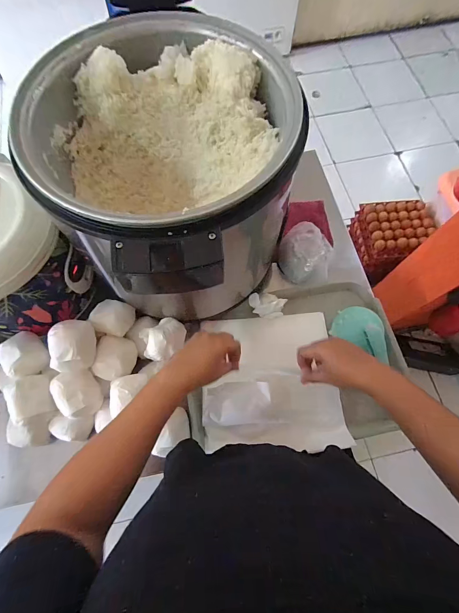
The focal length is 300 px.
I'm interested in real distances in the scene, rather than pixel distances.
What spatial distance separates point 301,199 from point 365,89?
2.089 m

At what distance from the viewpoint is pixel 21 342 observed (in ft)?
1.617

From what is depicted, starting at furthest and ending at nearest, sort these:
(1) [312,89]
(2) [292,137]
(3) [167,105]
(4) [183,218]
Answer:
1. (1) [312,89]
2. (3) [167,105]
3. (2) [292,137]
4. (4) [183,218]

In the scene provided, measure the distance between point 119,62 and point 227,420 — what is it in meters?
0.557

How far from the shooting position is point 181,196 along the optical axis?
54.9 centimetres

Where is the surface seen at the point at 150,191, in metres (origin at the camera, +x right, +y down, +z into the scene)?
(-0.142, -0.203, 0.543)

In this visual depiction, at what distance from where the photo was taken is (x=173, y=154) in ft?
1.653

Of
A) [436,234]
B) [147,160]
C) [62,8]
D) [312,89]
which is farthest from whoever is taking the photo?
[312,89]

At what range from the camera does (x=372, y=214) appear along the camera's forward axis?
136.0 cm

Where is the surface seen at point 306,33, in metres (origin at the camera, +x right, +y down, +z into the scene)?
(0.503, -1.784, 2.110)

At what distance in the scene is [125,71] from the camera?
0.430 m

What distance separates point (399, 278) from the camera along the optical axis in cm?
123.1

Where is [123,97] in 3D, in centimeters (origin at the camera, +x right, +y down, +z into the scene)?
(-15.3, -29.8, 44.5)

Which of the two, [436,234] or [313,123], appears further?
[313,123]

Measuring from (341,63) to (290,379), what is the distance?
259.4 cm

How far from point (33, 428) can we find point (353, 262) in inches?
27.71

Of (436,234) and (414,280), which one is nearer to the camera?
(436,234)

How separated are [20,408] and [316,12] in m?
2.724

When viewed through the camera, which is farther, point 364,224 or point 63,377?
point 364,224

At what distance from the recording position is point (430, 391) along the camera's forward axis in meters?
1.444

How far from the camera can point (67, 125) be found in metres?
0.453

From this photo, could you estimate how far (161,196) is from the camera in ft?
1.766

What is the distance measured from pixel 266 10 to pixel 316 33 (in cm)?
37.1
